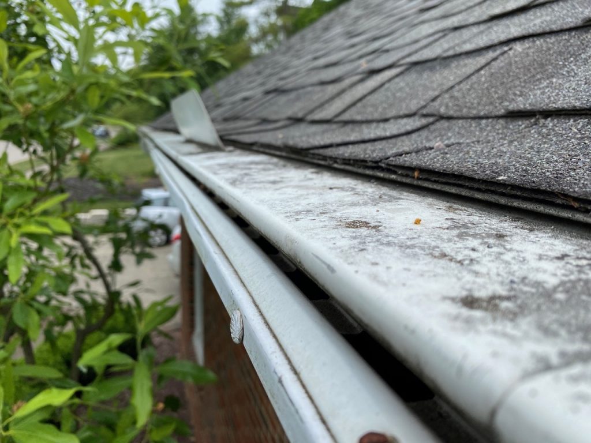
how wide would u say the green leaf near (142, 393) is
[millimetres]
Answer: 29 millimeters.
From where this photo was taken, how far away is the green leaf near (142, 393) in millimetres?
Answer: 880 millimeters.
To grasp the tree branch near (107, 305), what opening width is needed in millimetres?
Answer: 23 millimeters.
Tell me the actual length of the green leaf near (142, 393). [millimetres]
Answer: 100 millimeters.
